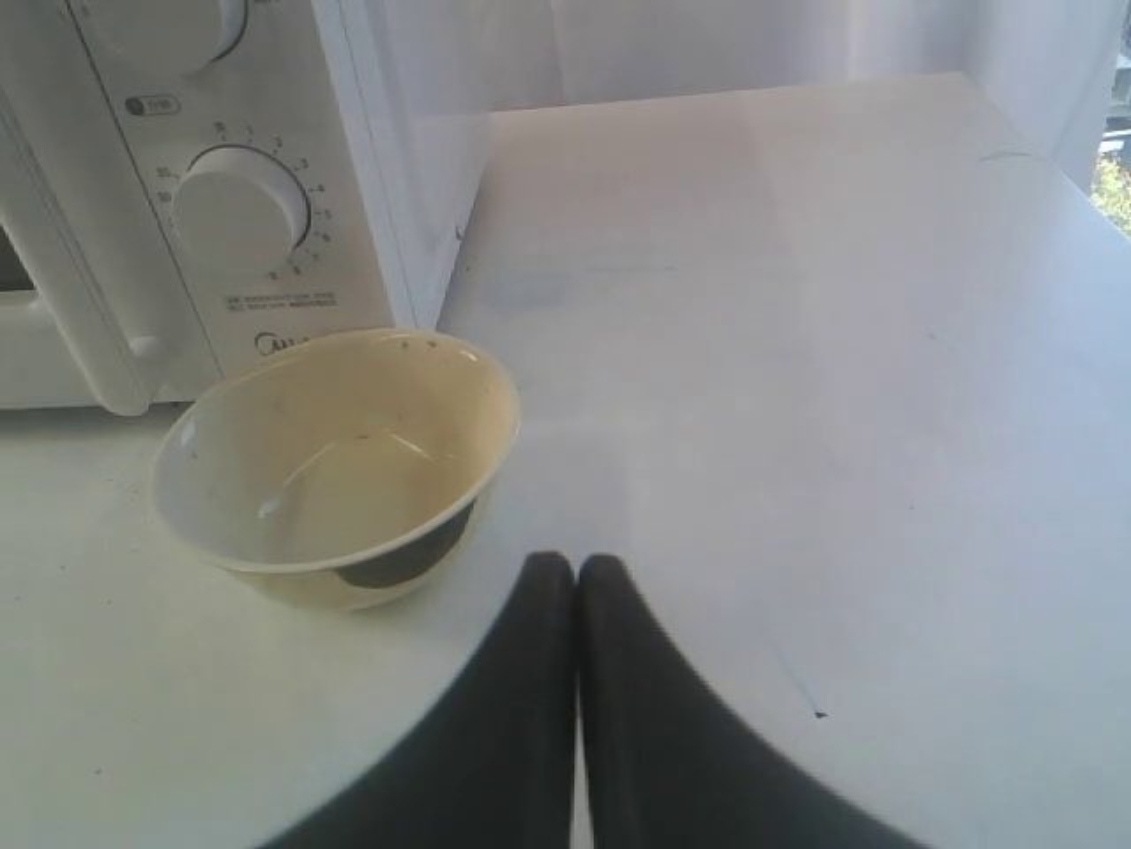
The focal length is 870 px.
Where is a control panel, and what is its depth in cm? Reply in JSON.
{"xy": [267, 197], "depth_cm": 30.7}
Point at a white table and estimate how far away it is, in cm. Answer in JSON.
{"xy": [849, 352], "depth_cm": 40.3}
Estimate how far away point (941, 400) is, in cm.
36.9
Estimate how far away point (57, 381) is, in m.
0.377
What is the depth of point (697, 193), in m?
0.553
